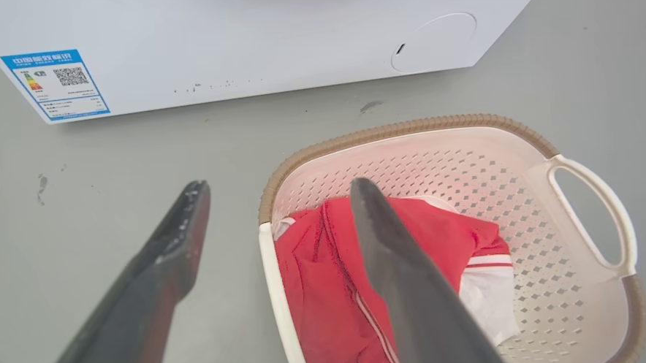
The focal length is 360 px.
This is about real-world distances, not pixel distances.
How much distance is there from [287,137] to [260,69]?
0.105m

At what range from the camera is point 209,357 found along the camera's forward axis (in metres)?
0.372

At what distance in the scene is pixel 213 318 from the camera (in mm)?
389

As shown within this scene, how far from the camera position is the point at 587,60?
2.306 feet

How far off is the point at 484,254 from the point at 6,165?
1.937ft

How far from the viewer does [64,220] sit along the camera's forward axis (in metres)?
0.400

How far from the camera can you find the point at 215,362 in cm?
37.1

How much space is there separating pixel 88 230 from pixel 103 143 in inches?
4.70

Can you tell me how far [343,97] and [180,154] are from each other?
0.842ft

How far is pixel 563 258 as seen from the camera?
14.86 inches

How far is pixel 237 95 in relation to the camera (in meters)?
0.475

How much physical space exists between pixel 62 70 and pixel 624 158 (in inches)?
31.74

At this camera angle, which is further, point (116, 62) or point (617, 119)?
point (617, 119)

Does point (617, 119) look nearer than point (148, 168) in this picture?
No

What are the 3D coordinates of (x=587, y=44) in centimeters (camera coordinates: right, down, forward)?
(51.9, -27.0, 72.5)

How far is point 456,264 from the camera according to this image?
0.365 m

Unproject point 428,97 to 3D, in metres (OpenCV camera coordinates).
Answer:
(0.169, -0.136, 0.590)

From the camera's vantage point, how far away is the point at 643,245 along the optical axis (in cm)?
53.2

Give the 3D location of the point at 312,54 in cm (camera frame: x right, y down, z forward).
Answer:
(-1.3, -16.0, 44.4)

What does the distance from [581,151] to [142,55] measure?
0.651 metres
